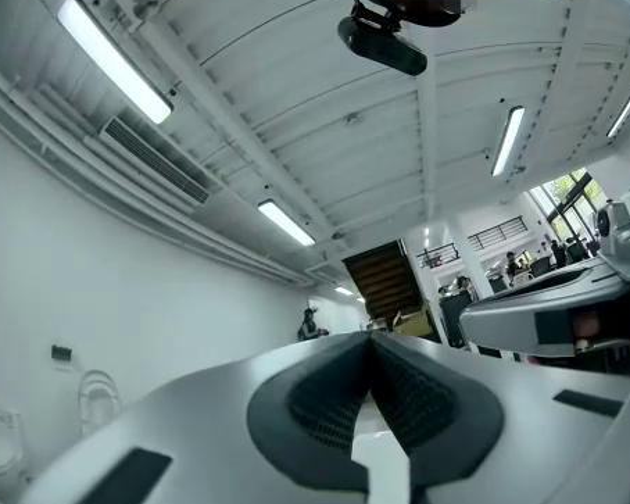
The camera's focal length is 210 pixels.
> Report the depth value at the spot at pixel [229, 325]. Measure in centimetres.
305.1
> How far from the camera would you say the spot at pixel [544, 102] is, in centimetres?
126.3
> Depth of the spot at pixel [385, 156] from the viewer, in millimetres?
2276
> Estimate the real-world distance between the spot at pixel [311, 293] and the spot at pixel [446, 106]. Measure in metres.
4.973
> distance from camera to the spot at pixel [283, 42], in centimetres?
114.2
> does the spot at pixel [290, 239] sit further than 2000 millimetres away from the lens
Yes.
